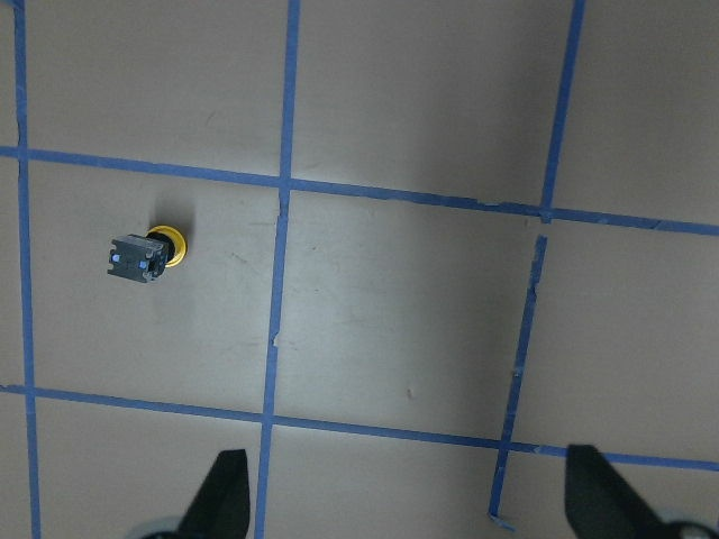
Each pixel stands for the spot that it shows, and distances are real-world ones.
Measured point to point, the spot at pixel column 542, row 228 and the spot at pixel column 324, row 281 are 199 mm apart.
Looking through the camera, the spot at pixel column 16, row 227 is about 461 mm away.
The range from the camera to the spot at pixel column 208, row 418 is 508 mm.
